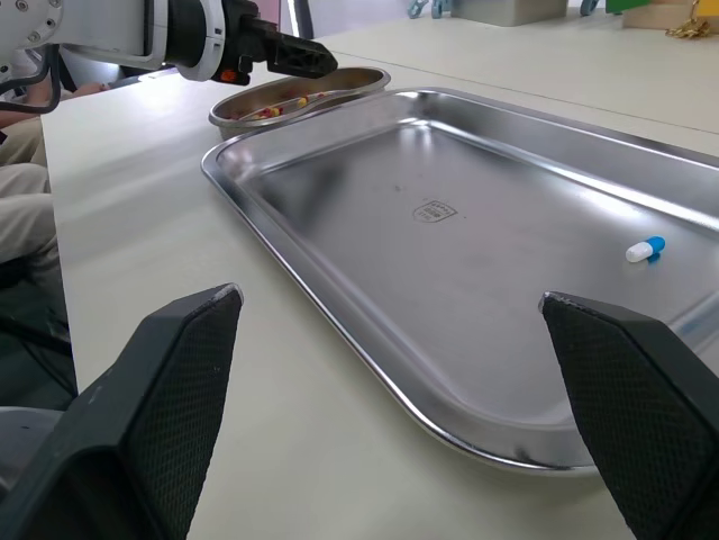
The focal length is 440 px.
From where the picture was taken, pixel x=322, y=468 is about thirteen centimetres away.
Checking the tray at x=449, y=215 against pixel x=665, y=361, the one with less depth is pixel x=665, y=361.
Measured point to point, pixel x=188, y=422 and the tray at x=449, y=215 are twenty centimetres apart.
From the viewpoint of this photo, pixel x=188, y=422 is seven centimetres away.
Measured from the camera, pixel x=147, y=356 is seven centimetres away.
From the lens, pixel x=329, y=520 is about twelve centimetres away.
